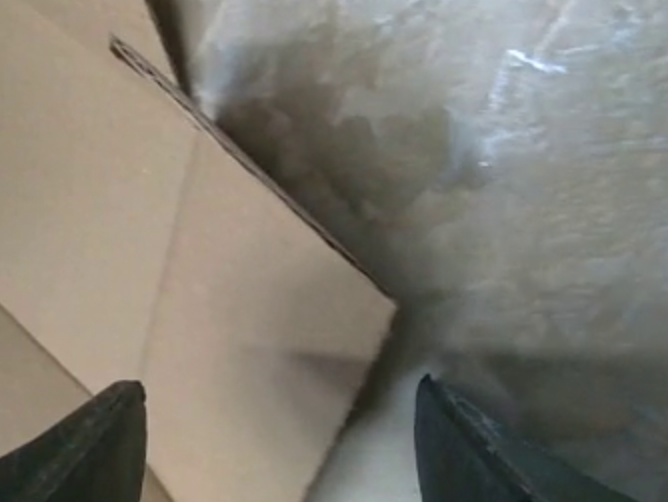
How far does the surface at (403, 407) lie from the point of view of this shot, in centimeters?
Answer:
15.6 centimeters
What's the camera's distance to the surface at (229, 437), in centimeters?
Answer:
19.2 centimeters
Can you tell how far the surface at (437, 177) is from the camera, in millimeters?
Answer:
135 millimeters
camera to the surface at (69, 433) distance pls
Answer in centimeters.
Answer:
10.8 centimeters
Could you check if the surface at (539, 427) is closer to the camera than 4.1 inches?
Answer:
no
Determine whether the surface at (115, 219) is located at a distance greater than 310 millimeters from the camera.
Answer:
no
